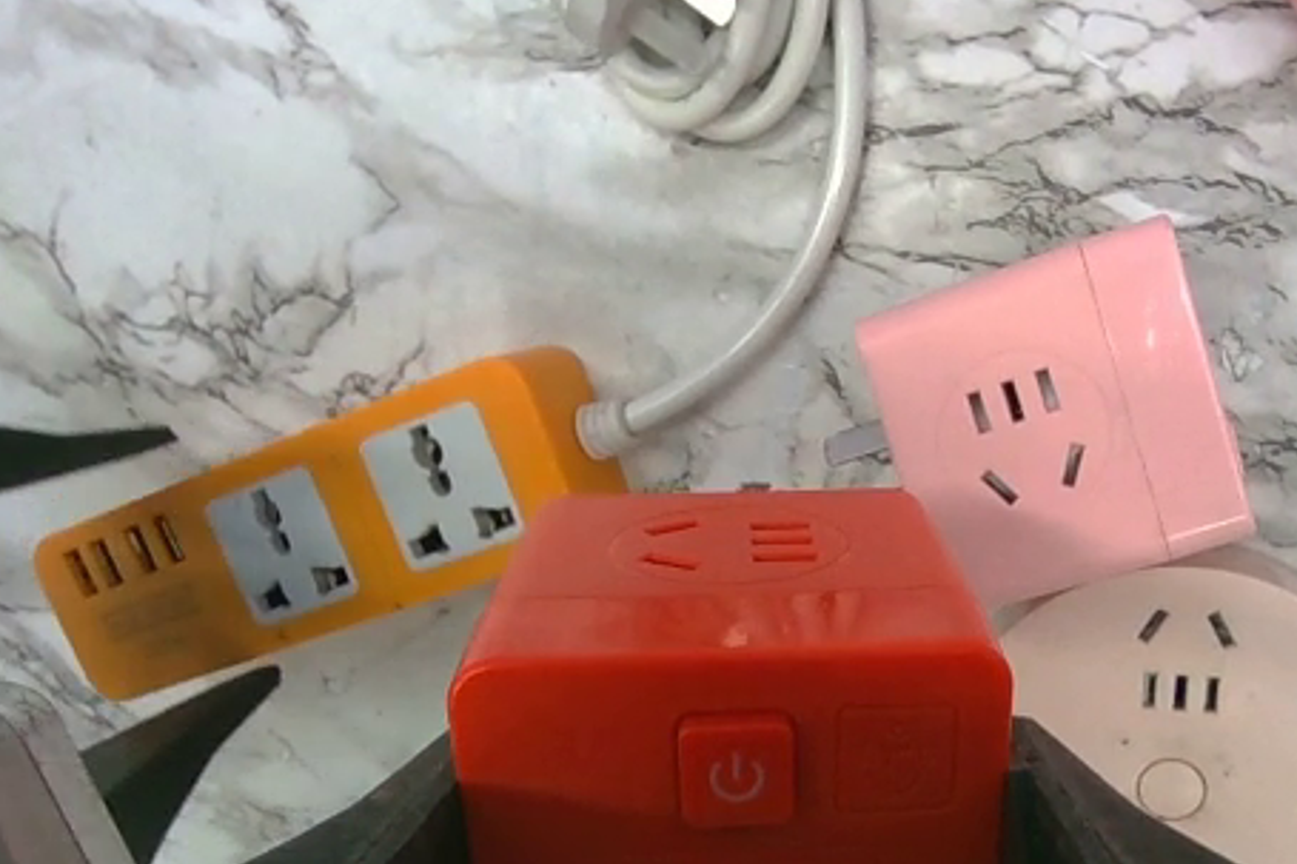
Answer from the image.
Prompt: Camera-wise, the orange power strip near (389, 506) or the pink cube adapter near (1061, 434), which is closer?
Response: Pretty sure it's the pink cube adapter.

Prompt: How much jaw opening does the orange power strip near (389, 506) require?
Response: I'd put it at 4.7 cm.

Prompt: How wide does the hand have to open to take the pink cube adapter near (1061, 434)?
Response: Close to 5.7 cm.

